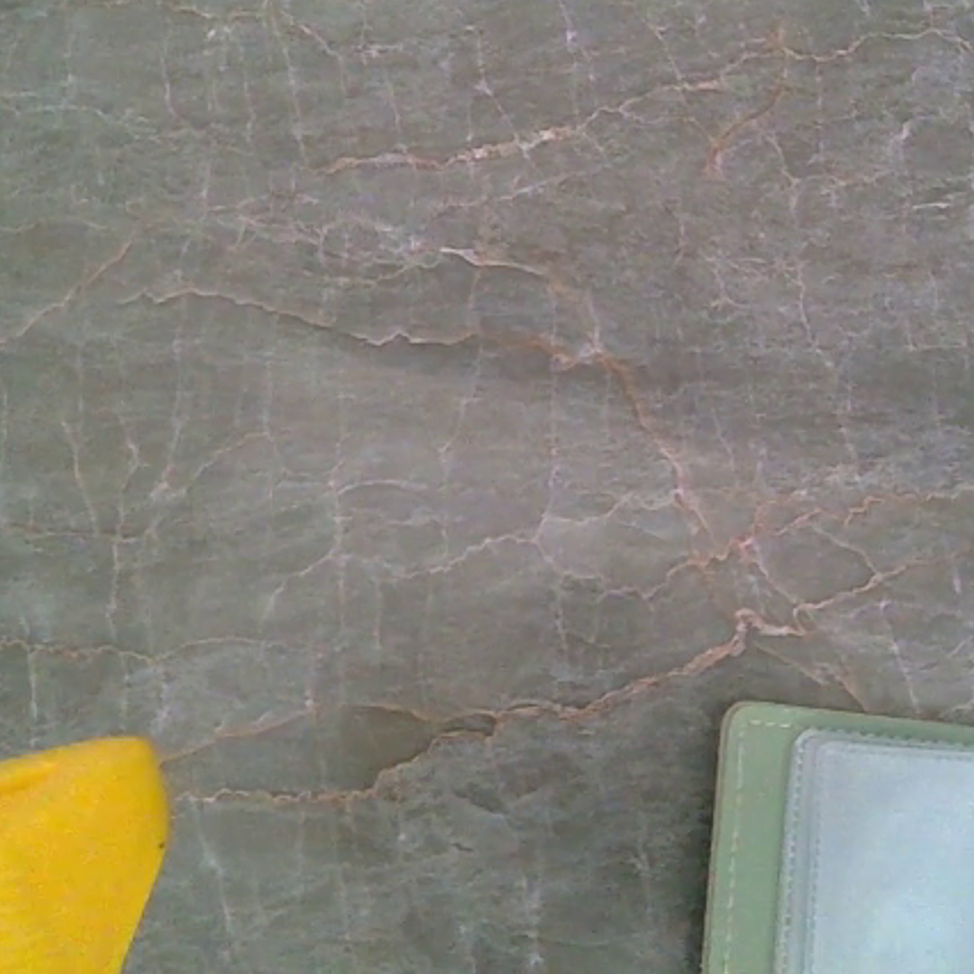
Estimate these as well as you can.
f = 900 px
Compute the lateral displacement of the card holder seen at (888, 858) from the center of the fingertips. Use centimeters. Right 5.4 centimeters
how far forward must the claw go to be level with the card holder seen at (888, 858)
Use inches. About 1.8 inches
